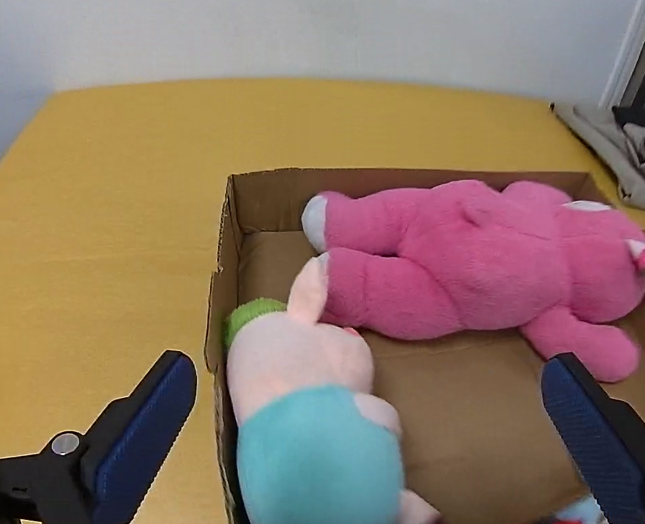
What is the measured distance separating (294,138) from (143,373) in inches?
16.27

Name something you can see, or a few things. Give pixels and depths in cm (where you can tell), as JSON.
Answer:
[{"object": "pig plush", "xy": [307, 417], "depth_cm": 23.0}, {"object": "table", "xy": [103, 185], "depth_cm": 51.7}, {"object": "big plush", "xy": [478, 267], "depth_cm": 32.8}, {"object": "cardboard box", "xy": [229, 240]}]

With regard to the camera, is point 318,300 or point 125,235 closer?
point 318,300

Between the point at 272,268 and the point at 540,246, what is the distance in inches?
10.30

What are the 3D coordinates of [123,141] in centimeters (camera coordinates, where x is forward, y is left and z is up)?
(58.8, 31.7, 18.0)

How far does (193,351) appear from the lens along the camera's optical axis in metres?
0.378

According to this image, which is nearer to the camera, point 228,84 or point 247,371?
point 247,371

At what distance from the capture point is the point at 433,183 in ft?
1.419

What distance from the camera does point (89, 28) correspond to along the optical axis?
23.63 inches

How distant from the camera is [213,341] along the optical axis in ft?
0.916

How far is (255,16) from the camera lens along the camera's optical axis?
64.7 cm

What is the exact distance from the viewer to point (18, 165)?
1.753ft

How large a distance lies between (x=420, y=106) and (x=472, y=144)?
0.135m

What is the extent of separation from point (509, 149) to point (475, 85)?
22.5 cm

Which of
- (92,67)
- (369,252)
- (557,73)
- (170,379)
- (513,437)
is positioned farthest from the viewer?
(557,73)

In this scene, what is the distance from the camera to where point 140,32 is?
63.1 centimetres

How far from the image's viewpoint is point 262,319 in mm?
290

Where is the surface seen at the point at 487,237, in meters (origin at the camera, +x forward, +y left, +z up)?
(0.335, -0.138, 0.020)
